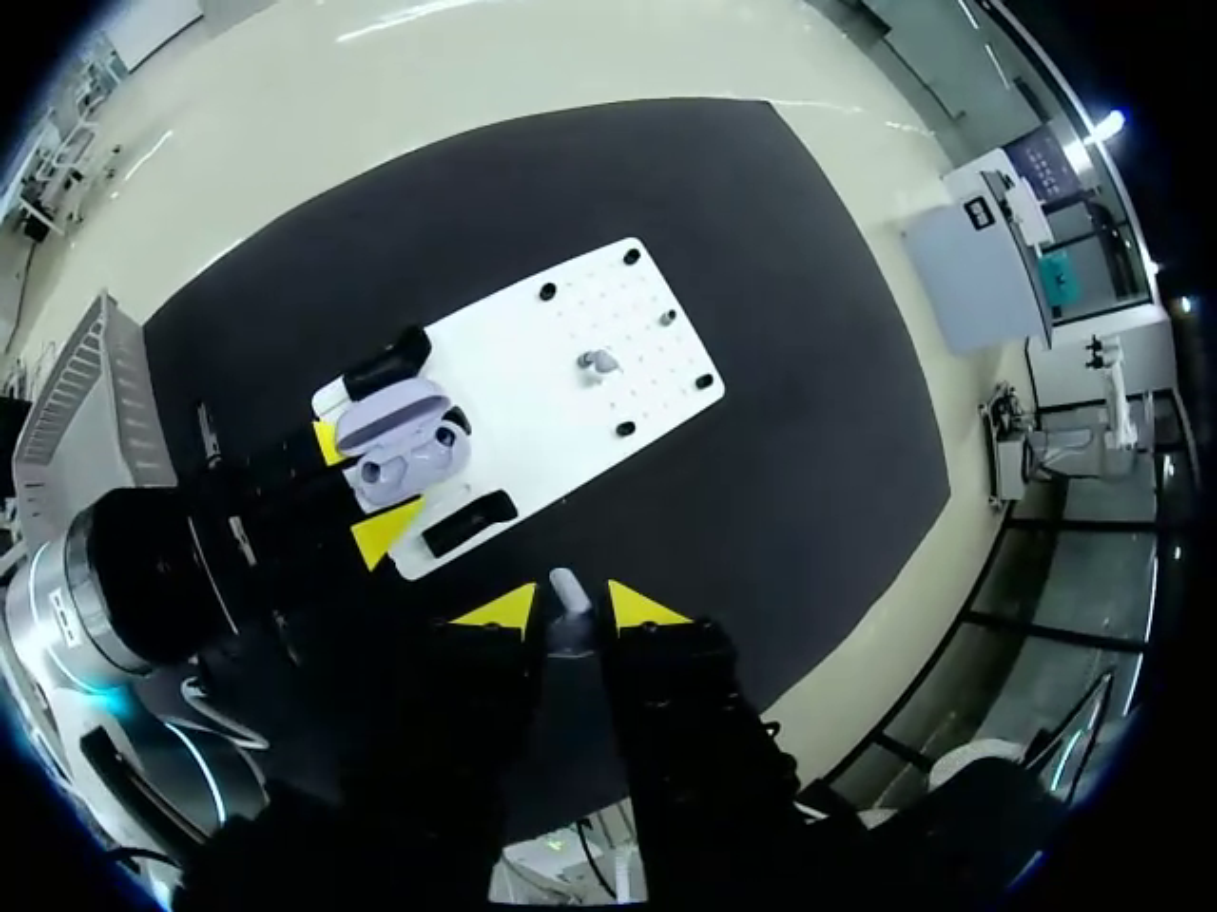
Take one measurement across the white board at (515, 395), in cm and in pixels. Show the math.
True size ≈ 15.6 cm
Edge pixels: (466, 309), (570, 490)
Size in the image = √((570 − 466)² + (490 − 309)²) = 209 px
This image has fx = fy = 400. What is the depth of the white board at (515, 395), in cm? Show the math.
Depth = focal length × true size ÷ size in the image = 400 × 15.6 ÷ 209 = 29.9 cm
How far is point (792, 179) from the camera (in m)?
0.388
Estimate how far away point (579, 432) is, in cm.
29.5
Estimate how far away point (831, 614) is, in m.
0.359
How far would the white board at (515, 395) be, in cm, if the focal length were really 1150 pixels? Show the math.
Depth = focal length × true size ÷ size in the image = 1150 × 15.6 ÷ 209 = 85.8 cm
